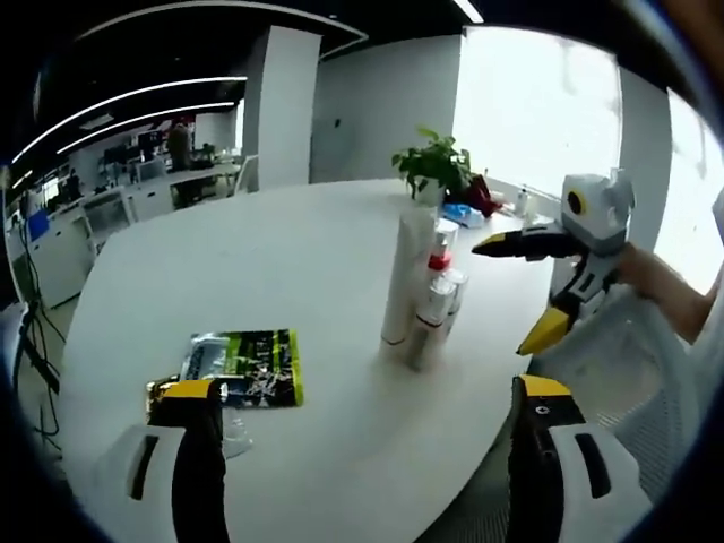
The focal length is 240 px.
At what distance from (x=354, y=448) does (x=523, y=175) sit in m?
2.502

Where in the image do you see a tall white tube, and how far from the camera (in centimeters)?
[405,277], 22.8 centimeters

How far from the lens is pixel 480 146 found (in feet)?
6.568

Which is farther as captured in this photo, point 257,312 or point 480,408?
point 257,312

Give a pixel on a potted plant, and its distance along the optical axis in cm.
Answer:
(432,164), 91.8 cm

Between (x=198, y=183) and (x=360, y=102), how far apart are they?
251.6 cm

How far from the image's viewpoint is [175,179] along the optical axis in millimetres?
1708

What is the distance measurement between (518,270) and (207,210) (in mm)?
1075

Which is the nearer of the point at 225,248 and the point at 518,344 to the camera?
the point at 518,344

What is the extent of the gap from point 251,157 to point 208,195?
189.8cm

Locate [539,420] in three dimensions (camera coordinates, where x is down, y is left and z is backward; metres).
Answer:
(0.054, -0.062, -0.057)

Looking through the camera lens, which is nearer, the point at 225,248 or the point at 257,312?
the point at 257,312

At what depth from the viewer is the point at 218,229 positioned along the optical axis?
1.996ft

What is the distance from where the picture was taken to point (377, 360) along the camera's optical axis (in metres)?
0.290

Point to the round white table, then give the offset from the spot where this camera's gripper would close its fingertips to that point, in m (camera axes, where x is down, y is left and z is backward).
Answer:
(283,261), offset (-0.070, 0.171, -0.354)

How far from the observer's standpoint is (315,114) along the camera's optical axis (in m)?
3.144

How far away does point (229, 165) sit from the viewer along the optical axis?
7.346ft

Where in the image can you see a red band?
(439, 263)

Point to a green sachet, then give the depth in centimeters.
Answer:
(243,368), 24.6 centimeters

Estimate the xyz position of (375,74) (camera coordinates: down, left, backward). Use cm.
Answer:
(-255.0, -10.5, -232.3)

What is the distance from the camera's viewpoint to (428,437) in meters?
0.199

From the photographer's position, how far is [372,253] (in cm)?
55.0
